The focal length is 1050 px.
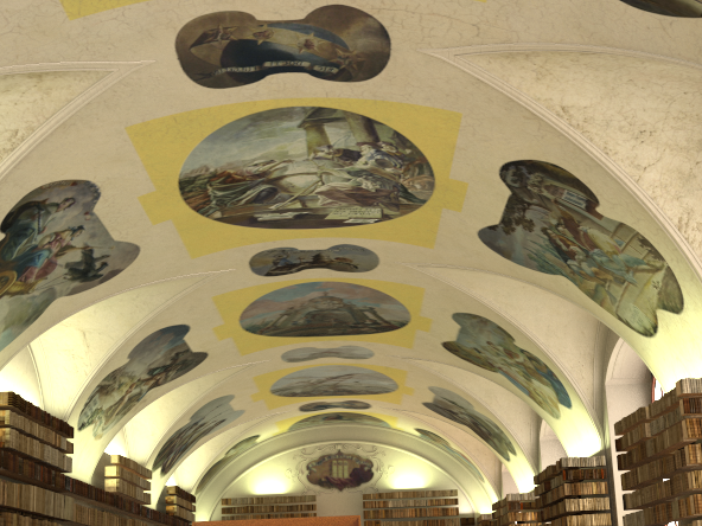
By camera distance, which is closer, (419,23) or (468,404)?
(419,23)

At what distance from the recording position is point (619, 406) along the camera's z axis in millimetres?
20669

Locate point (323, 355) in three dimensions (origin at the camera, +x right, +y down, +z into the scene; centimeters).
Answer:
(-73, 245, 2755)

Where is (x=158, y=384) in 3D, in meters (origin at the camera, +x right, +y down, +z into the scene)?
(-4.50, 2.84, 24.39)

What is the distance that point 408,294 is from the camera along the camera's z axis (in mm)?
21427

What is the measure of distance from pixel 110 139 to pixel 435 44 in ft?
14.3

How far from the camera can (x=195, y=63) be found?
12.3 metres

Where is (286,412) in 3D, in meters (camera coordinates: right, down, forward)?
(-2.16, 5.00, 34.76)

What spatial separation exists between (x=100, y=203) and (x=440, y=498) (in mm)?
25396

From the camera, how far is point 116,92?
12.5m

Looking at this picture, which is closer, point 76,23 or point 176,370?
point 76,23

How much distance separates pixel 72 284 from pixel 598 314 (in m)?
8.52

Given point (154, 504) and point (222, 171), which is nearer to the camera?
point (222, 171)

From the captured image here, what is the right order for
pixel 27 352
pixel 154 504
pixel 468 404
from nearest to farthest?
pixel 27 352 → pixel 468 404 → pixel 154 504

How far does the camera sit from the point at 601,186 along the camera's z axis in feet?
44.6

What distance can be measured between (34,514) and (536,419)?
14.6m

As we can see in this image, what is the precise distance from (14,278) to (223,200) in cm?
333

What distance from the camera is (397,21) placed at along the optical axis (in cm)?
1160

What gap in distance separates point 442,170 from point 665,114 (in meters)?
3.59

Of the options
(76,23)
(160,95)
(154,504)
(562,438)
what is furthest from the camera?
(154,504)

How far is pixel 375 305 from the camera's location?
890 inches

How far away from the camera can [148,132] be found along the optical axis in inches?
537

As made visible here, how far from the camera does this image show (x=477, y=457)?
35.8 meters
